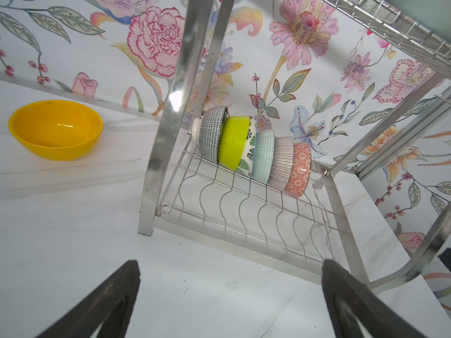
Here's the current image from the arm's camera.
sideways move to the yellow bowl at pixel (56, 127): 29.9cm to the left
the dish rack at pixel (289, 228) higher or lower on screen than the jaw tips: higher
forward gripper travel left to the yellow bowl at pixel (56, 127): 26.3cm
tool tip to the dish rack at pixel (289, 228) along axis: 24.9cm
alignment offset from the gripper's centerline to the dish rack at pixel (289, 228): 13.0cm to the right and 21.4cm down
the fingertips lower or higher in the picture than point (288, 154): lower
